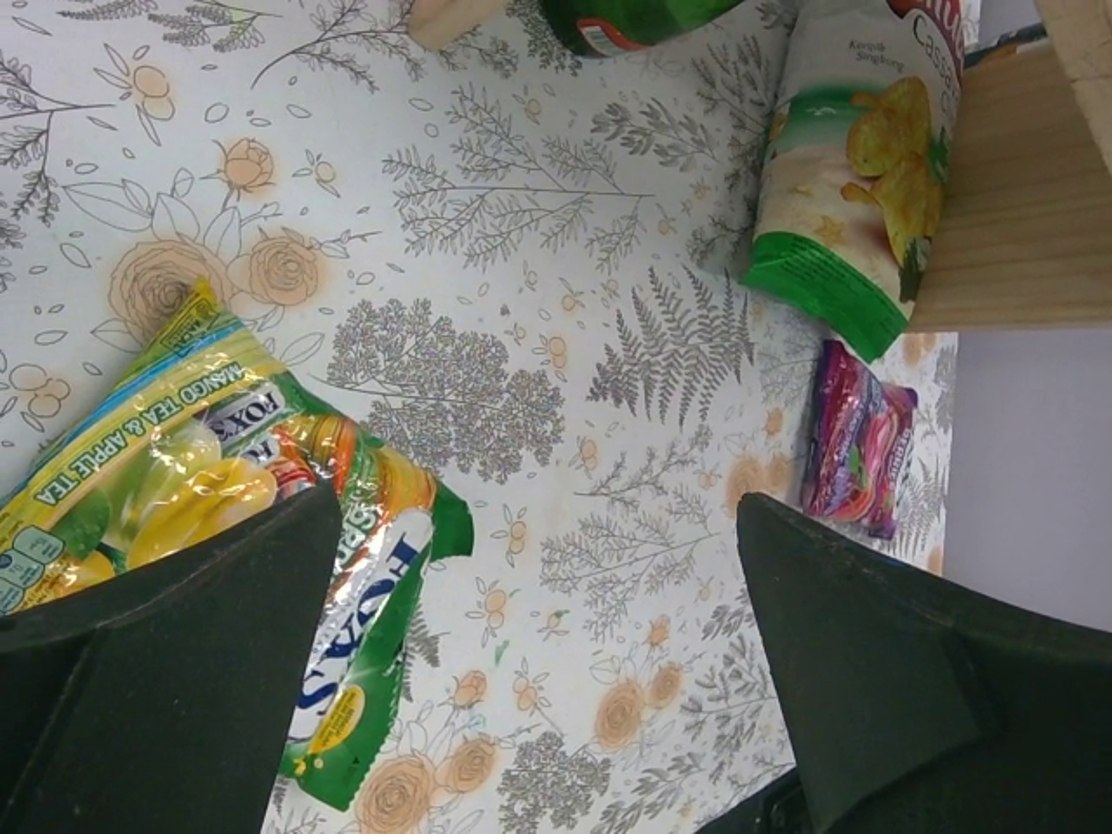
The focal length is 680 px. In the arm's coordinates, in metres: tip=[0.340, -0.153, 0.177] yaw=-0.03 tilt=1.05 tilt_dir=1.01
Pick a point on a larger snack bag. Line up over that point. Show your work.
Larger snack bag: at (866, 105)
Going straight down, the gripper lands at: (307, 465)
Error right in the image ≈ 0.316 m
Error up in the image ≈ 0.202 m
Image right, in the arm's axes = (cos(yaw), sin(yaw)) = (cos(-0.03), sin(-0.03)) = (1.000, -0.030)
Image up, in the arm's axes = (-sin(yaw), cos(yaw)) = (0.030, 1.000)
Move = error right × image right + error up × image up = 0.316 × (1.000, -0.030) + 0.202 × (0.030, 1.000) = (0.322, 0.193) m
New position = tip + move = (0.340, -0.153) + (0.322, 0.193) = (0.662, 0.040) m
Distance to move = √(0.322² + 0.193²) = 0.375 m
Lined up to begin with (within 0.02 m)? 0.375 ≥ 0.02, so no
